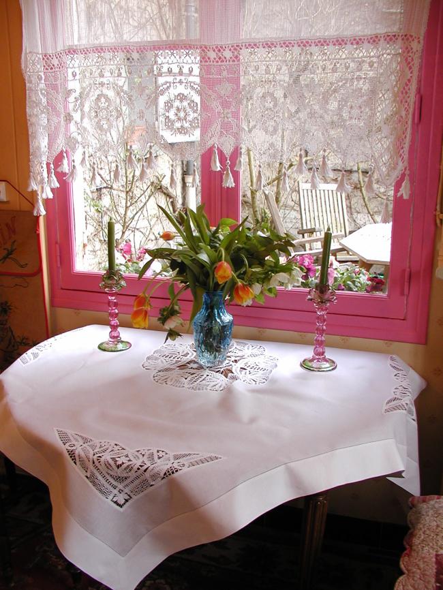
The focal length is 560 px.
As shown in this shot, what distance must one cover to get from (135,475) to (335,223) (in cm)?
108

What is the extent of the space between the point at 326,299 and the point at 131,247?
32.5 inches

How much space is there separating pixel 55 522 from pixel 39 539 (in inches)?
37.1

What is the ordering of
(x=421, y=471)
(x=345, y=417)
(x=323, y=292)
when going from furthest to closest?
(x=421, y=471) → (x=323, y=292) → (x=345, y=417)

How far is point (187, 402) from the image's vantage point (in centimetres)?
143

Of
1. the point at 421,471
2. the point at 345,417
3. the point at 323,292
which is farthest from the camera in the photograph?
the point at 421,471

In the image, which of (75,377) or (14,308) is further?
(14,308)

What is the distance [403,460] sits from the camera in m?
1.30

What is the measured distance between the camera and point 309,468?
3.96 ft

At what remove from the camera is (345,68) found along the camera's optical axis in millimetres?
1570

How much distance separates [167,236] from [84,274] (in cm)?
65

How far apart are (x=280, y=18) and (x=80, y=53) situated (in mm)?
645

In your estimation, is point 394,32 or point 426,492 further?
point 426,492

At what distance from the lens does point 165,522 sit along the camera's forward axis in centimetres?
113

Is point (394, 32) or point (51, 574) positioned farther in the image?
point (51, 574)

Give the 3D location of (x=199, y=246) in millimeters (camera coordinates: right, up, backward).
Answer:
(-62, 135, -1575)

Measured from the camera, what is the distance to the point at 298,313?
6.30ft

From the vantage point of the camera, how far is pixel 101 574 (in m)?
1.12

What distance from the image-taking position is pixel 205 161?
189cm

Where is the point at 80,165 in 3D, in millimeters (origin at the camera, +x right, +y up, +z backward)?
(-466, 428, -1859)

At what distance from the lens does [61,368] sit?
5.46 feet

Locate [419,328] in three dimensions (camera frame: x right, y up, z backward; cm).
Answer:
(64, -11, -181)

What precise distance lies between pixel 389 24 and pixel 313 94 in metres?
0.26
